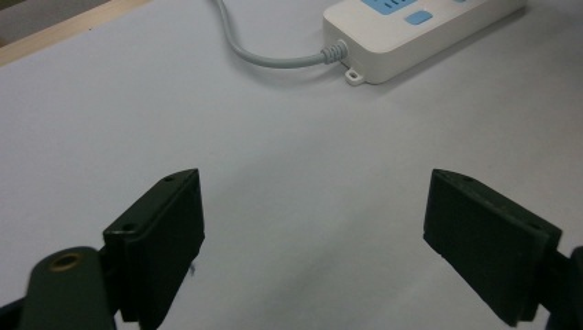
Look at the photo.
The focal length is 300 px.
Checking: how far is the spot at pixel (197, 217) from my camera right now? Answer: 9.2 cm
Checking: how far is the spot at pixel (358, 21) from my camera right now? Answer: 21.4 cm
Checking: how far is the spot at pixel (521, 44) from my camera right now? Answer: 22.4 cm
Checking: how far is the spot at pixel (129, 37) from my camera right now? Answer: 29.6 cm
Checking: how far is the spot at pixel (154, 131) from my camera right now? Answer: 21.7 cm
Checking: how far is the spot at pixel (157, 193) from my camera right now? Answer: 8.0 cm
